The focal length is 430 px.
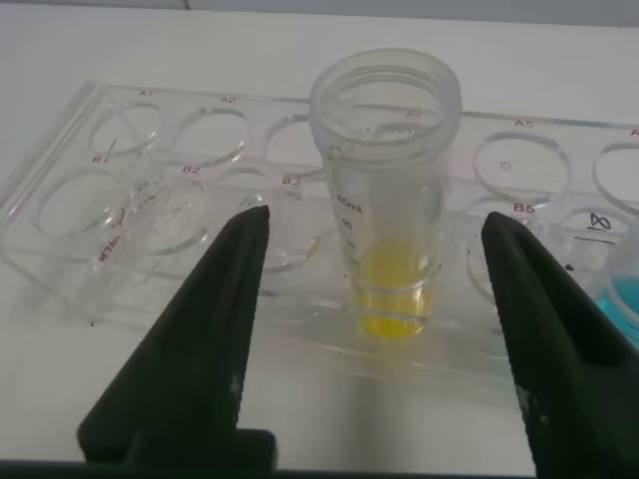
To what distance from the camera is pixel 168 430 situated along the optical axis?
0.067 metres

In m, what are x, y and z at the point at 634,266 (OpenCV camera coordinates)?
(0.094, 0.008, 0.124)

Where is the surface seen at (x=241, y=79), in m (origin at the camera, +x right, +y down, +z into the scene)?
(-0.053, -0.111, 0.302)

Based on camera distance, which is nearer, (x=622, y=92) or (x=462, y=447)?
(x=462, y=447)

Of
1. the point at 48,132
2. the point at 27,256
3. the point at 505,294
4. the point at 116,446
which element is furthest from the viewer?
the point at 48,132

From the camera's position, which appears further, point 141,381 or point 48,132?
point 48,132

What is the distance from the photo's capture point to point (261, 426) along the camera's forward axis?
0.173 m

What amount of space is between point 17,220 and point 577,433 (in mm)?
284

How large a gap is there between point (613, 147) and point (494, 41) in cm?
11.1

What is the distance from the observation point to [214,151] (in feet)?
0.863

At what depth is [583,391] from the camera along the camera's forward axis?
7.1cm

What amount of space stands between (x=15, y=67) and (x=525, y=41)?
14.88 inches

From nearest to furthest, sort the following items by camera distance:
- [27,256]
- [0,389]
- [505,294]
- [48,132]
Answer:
[505,294]
[0,389]
[27,256]
[48,132]

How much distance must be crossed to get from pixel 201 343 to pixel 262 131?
208 mm

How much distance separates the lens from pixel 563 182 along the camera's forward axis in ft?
0.722

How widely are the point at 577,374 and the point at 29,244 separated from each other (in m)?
0.263

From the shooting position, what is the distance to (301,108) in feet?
0.913

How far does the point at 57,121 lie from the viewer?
0.298m

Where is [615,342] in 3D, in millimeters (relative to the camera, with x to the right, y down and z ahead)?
(56, 20, 79)

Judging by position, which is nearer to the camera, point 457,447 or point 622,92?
point 457,447

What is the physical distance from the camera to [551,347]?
0.263ft

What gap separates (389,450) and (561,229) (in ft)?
0.431

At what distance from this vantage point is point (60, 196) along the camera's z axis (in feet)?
0.846
